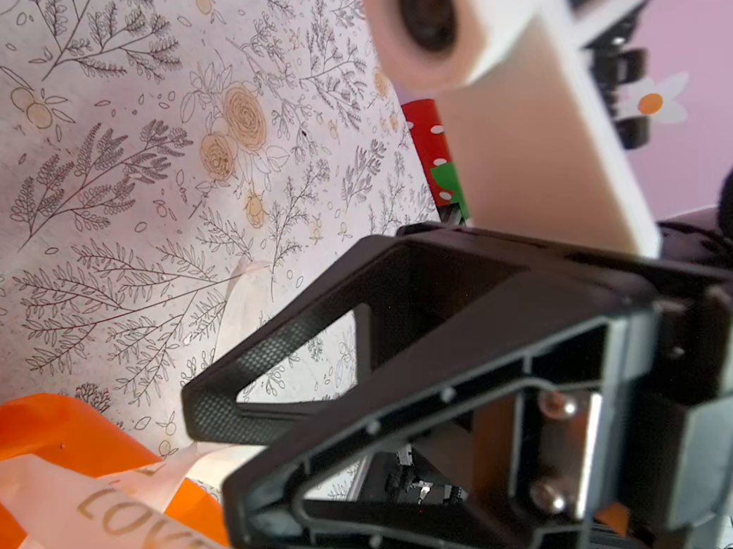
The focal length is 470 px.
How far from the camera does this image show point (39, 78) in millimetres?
182

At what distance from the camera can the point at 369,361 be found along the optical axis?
14.9 cm

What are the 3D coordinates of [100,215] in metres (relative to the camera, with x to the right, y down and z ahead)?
(-0.123, -0.026, 0.199)

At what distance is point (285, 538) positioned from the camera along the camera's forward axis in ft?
0.291

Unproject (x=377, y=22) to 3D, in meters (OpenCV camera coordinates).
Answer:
(0.001, -0.057, 0.122)

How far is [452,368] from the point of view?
3.64 inches

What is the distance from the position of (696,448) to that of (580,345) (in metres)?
0.030

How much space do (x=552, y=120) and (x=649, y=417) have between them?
6.0 cm

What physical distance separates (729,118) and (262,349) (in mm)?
542

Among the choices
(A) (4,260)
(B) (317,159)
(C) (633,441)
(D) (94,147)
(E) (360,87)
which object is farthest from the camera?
(E) (360,87)

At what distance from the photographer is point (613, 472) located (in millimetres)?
110

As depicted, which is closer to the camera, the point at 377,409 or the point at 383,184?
the point at 377,409

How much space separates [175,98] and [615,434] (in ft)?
0.798

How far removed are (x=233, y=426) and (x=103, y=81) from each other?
17.7 centimetres

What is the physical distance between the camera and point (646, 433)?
0.352 feet

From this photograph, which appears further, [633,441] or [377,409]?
[633,441]

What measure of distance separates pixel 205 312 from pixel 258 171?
0.329 ft

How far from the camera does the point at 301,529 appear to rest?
0.296ft

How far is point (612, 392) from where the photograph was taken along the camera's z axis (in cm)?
10.0

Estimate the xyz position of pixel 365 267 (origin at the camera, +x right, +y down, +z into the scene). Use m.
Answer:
(-0.002, -0.001, 0.139)

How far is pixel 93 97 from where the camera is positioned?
0.669 ft

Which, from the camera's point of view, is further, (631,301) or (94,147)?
(94,147)

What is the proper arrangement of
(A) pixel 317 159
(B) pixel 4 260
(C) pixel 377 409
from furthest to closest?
(A) pixel 317 159
(B) pixel 4 260
(C) pixel 377 409
